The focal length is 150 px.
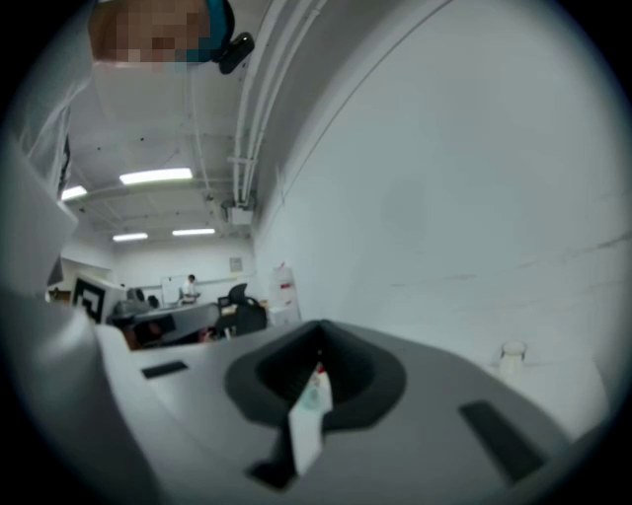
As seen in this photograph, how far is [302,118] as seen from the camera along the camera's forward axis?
4.074 ft

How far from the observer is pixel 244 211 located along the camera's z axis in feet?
11.208

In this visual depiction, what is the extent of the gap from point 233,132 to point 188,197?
2.357 meters

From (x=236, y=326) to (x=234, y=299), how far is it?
0.294 meters

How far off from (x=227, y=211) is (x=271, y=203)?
173.9 centimetres

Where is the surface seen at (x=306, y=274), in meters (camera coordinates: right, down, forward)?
(-0.115, 0.255, 1.371)

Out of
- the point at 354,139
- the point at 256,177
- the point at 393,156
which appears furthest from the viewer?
the point at 256,177

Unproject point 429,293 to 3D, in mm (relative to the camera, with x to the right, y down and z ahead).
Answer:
(397, 166, 450)

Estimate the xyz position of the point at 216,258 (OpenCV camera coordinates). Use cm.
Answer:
(-406.5, 45.5, 521.9)

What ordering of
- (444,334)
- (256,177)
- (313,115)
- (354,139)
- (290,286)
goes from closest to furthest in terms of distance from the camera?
(444,334) → (354,139) → (313,115) → (290,286) → (256,177)

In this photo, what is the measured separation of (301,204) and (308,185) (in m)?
0.206

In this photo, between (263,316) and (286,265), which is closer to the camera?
(263,316)

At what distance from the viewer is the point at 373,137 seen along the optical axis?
1.944 ft

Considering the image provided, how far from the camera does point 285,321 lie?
60.43 inches

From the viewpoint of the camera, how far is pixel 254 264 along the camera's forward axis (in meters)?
6.023

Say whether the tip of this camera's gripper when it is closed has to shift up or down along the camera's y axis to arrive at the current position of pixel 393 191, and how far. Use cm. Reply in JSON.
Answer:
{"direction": "up", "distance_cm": 28.4}

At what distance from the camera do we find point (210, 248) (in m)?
5.161

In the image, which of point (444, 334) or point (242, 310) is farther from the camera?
point (242, 310)

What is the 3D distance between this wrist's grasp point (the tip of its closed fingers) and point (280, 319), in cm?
165.1

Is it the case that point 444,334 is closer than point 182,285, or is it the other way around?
point 444,334

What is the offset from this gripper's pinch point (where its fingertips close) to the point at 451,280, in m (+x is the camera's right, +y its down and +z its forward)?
(0.439, 0.055, 0.274)

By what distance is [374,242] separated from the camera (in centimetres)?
66.9

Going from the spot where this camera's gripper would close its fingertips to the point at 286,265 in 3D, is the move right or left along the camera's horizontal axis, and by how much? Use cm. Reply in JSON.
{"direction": "left", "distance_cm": 41.0}

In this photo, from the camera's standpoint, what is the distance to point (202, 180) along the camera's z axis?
2.601m

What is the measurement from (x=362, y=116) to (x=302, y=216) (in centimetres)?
93.3

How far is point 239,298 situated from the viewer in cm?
102.1

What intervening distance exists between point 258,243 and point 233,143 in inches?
110.55
